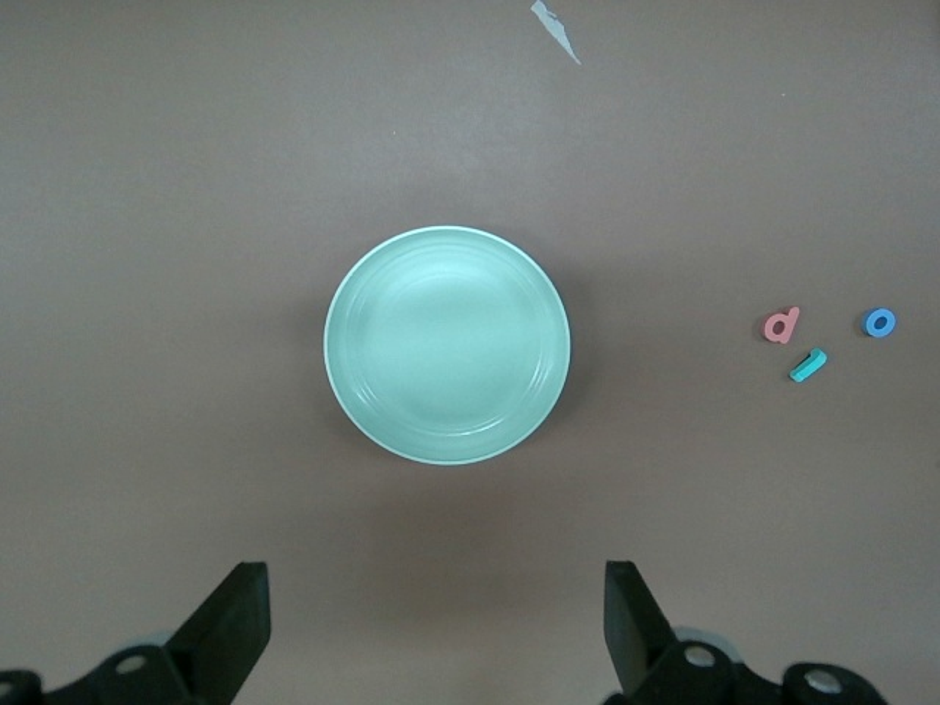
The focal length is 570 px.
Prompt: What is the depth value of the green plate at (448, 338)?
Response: 47.5 centimetres

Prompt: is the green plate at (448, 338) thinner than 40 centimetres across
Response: yes

